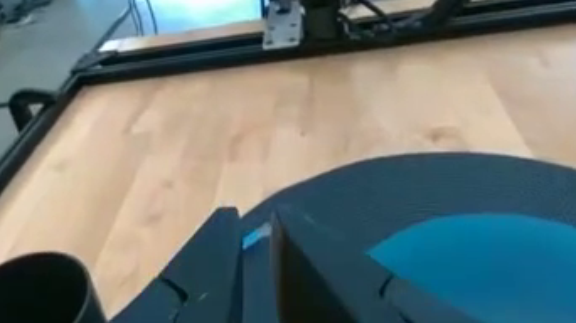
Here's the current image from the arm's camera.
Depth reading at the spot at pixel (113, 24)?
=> 135.8 in
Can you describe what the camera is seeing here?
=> The view looks past dark gripper fingers onto a light wooden table with a black frame along its edges. A dark rounded mat-like item with a bright blue area fills the lower right, and a black cylindrical object sits in the lower left corner. Some dark hardware and cables are visible at the far edge.
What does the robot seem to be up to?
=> Possibly handling something on the table; the exact task is unclear
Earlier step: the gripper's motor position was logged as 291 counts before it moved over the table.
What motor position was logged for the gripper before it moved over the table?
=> The logged gripper motor position was 291 counts.
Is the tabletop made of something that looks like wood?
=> Yes, the tabletop has a light wood-grain look.
